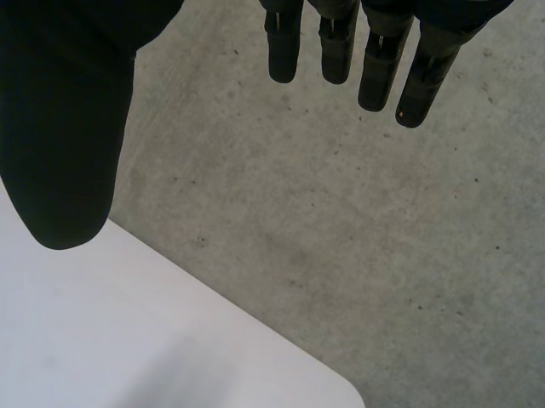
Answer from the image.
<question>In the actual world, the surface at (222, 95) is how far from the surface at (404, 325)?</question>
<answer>That's roughly 57 centimeters.</answer>
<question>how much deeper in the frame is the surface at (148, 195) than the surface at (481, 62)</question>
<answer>It's 11 centimeters farther away.</answer>
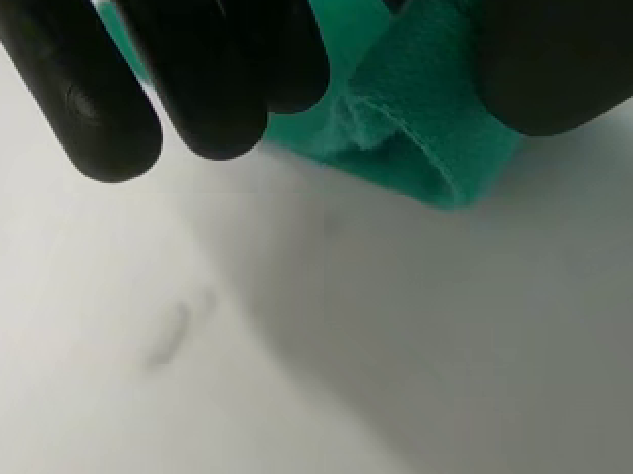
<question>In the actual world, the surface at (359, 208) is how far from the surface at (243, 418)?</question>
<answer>That's roughly 5 centimeters.</answer>
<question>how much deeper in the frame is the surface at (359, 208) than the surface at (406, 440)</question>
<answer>It's 3 centimeters farther away.</answer>
